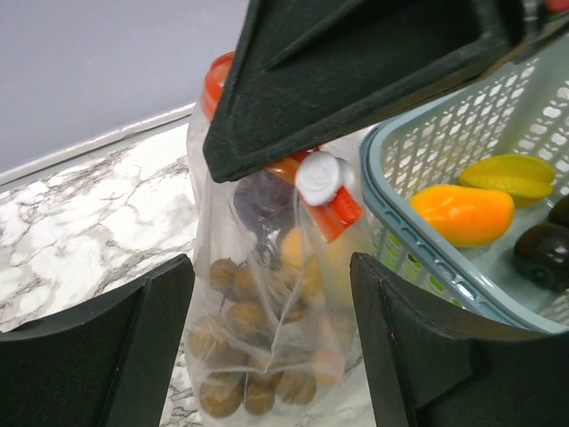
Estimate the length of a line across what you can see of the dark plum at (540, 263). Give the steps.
Real size ~ 6.2 cm
Edge pixels: (540, 224), (540, 286)
Size in pixels = 286 - 224 = 62 px
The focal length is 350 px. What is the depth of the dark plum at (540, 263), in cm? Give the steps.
Depth = focal length * real size / size in pixels = 350 * 6.2 / 62 = 35.0 cm
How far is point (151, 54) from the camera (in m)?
0.474
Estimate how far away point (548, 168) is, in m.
0.379
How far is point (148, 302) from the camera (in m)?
0.098
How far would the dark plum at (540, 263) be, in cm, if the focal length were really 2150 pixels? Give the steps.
Depth = focal length * real size / size in pixels = 2150 * 6.2 / 62 = 215.0 cm
